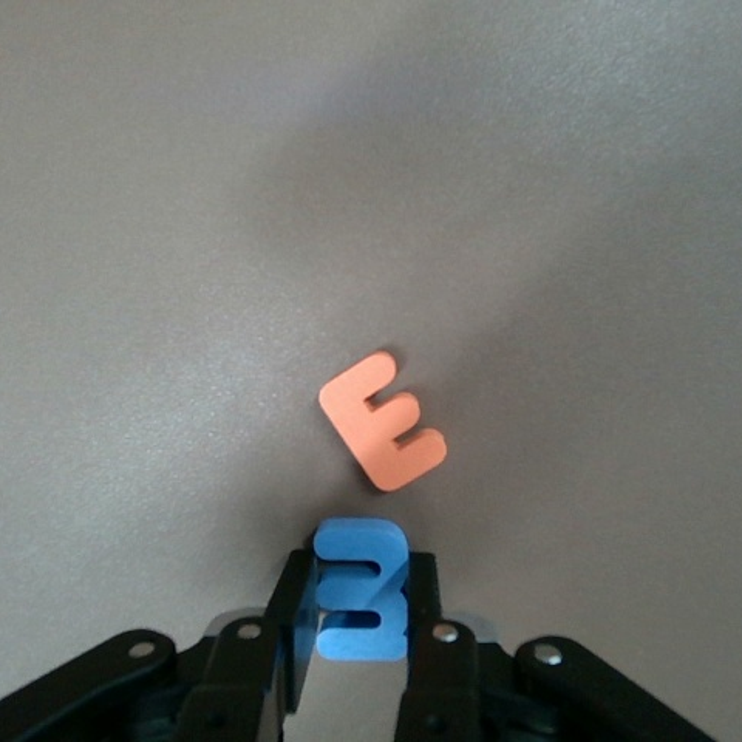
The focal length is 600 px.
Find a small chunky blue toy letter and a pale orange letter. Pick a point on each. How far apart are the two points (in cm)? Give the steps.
Small chunky blue toy letter: pixel (365, 629), depth ≈ 15.3 cm
Pale orange letter: pixel (368, 425), depth ≈ 14.7 cm
Gap across the image ≈ 5.3 cm
Depth gap = 15.3 - 14.7 = 0.6 cm
Distance = √(gap across the image² + depth gap²) = √(5.3² + 0.6²) = 5.3 cm
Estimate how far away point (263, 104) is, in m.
0.143
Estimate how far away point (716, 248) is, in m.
0.148
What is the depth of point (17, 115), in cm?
14.3
